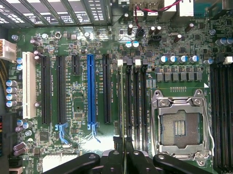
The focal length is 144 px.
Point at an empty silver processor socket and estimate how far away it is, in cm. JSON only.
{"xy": [180, 127], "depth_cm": 18.9}
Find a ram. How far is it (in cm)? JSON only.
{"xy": [121, 101], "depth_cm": 19.0}
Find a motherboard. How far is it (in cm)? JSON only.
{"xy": [76, 101], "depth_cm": 19.4}
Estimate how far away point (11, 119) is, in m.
0.180
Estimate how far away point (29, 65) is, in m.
0.183
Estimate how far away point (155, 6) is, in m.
0.179
